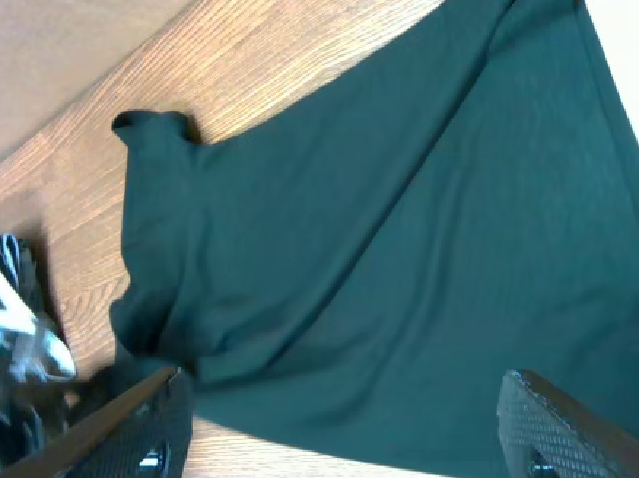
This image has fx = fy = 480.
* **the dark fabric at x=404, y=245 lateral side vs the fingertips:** Right
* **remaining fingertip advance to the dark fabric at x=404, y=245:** 0.27 m
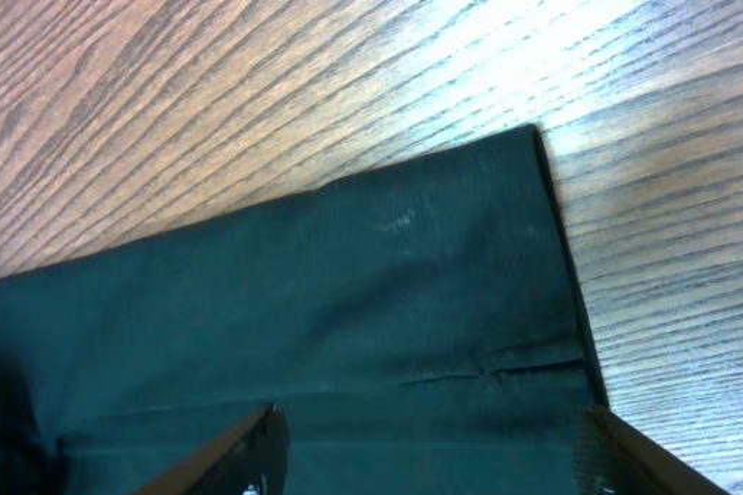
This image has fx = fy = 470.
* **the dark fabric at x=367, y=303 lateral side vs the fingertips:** Left
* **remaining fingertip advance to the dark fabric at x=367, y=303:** 0.12 m
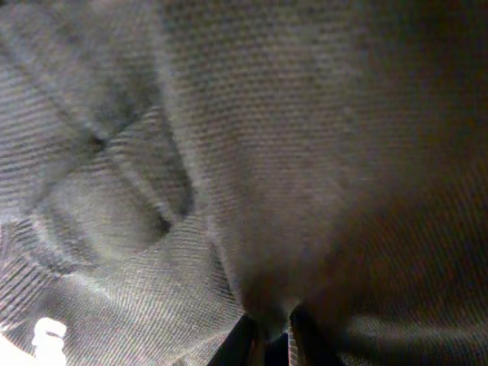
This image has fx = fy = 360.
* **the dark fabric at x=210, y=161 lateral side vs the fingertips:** Left
